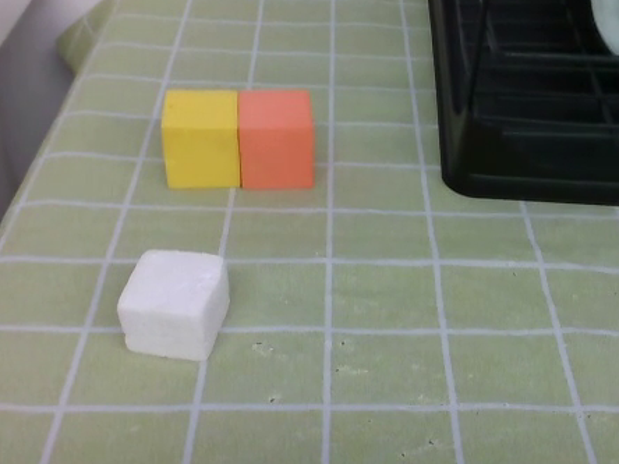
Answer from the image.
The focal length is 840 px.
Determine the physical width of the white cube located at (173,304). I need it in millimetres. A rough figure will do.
43 mm

